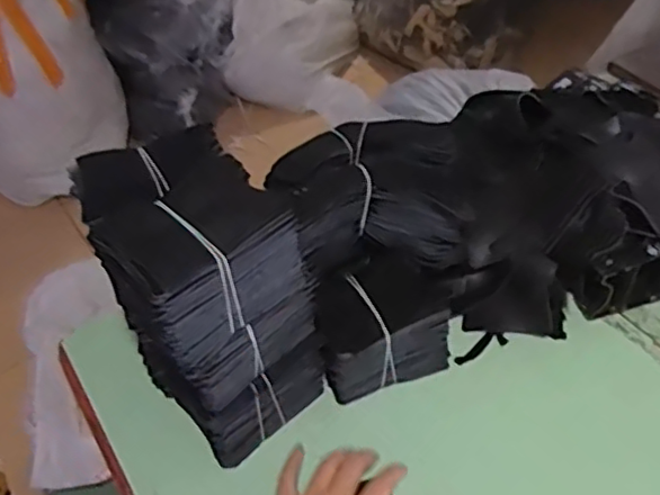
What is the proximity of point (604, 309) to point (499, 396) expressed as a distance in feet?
0.528

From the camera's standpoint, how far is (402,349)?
63.9cm

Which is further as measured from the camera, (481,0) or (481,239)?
(481,0)

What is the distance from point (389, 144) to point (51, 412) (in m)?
0.821

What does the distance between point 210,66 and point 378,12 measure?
704 mm

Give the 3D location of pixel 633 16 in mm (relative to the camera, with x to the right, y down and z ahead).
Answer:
(813, -620, 1788)

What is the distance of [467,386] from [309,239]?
0.225 metres

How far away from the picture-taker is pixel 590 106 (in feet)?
2.583

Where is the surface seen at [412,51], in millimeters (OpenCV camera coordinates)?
(293, -695, 2360)

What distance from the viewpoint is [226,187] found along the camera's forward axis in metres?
0.510

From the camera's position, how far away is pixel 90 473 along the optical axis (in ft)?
3.703

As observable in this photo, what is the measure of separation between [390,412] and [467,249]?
193mm

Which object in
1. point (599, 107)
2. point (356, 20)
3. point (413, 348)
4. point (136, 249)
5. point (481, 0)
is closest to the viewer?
point (136, 249)

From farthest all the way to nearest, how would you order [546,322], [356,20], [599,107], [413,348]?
[356,20]
[599,107]
[546,322]
[413,348]

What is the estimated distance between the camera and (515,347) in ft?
2.340

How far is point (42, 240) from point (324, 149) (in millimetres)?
1418

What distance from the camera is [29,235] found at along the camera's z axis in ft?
6.140

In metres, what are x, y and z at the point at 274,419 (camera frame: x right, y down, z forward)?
(-0.053, 0.163, 0.632)

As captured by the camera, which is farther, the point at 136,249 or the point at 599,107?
the point at 599,107

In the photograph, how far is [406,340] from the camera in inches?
24.90

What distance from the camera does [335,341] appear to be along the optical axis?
61.8 cm

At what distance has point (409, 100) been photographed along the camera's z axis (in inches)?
43.14

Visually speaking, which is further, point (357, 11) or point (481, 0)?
point (357, 11)
